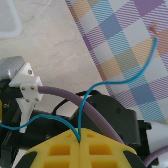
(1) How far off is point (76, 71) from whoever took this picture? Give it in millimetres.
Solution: 542
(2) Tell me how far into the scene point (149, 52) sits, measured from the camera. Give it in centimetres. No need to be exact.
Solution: 59
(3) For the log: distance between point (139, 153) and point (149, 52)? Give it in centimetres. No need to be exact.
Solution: 50
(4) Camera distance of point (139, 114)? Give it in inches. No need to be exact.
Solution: 27
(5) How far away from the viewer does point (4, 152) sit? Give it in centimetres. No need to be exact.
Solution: 14
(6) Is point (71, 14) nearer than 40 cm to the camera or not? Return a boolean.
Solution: false
